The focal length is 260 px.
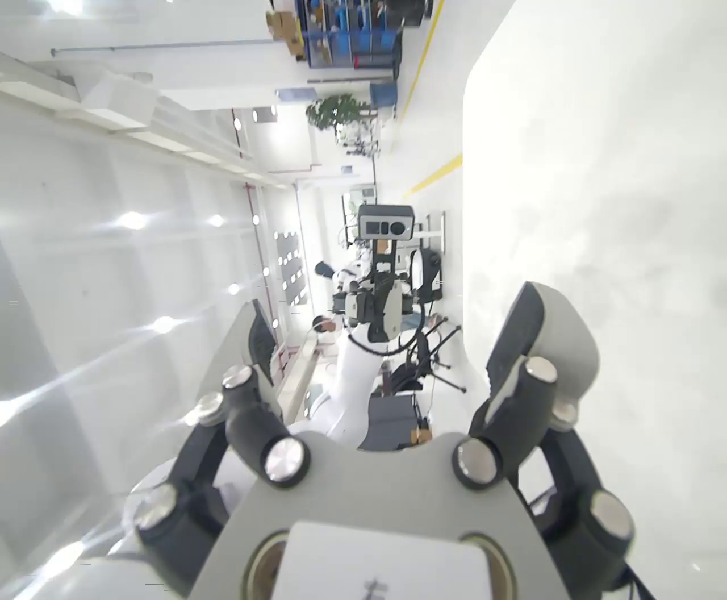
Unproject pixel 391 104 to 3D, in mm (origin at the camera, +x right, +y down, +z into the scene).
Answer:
(112, -3259, 4672)

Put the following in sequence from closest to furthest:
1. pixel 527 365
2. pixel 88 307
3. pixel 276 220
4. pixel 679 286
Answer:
1. pixel 527 365
2. pixel 679 286
3. pixel 88 307
4. pixel 276 220

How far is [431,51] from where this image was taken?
2.806 meters

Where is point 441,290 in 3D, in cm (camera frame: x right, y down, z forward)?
(68.8, 12.2, 311.9)

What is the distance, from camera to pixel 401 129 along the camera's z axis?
472.8 cm

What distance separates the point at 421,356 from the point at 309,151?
6104 mm

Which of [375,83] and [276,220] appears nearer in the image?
[375,83]

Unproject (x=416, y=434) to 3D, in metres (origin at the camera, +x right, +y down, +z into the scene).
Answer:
(0.493, 2.492, 4.070)

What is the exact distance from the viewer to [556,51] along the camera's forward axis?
27.2 centimetres

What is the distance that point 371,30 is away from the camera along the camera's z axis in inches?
149.15

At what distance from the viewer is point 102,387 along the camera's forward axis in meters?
3.169

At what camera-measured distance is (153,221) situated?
410.9cm

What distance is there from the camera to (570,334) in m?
0.077

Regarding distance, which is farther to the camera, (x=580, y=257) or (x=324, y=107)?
(x=324, y=107)

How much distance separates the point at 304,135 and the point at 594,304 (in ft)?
24.546

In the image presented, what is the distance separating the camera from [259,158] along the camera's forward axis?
6.520m

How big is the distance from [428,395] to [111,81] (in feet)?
21.405

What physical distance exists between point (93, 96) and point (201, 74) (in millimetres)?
1440

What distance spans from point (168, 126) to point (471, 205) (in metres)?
5.758

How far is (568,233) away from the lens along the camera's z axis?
26.6 centimetres

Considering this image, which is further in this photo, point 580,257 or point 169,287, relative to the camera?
point 169,287

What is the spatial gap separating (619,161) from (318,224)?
7.145 metres

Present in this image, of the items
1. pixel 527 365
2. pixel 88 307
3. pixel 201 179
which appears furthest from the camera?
pixel 201 179
